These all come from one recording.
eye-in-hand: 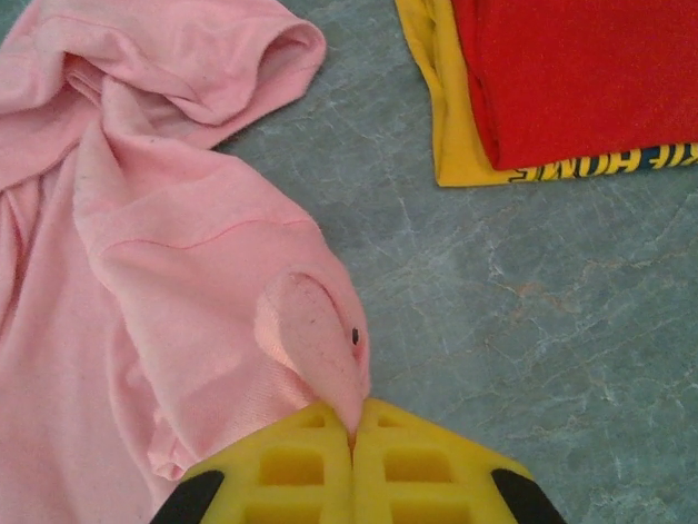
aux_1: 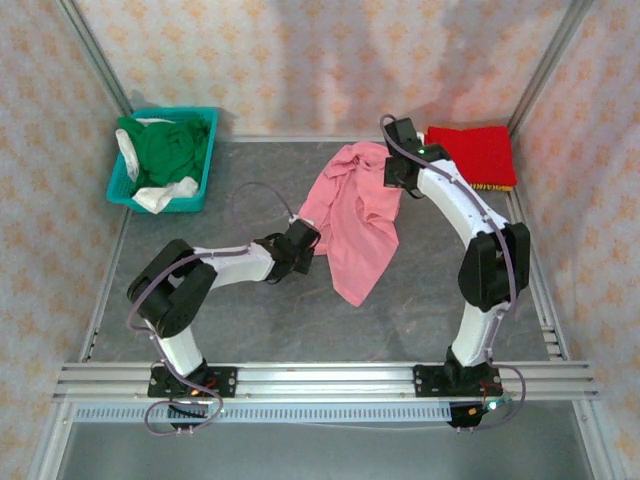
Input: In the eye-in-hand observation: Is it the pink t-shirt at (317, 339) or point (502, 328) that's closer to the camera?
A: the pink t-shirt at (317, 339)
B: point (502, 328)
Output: A
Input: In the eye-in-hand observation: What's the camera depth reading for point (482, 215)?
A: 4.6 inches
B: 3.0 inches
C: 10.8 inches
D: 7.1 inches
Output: C
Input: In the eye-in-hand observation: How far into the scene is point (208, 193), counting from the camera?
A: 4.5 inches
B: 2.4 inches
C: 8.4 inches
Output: C
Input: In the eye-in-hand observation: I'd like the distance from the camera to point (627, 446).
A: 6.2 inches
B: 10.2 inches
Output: B
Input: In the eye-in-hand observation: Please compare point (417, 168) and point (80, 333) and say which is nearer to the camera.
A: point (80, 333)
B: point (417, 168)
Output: A
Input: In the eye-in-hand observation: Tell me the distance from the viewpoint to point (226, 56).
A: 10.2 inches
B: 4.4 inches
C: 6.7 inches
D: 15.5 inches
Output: A
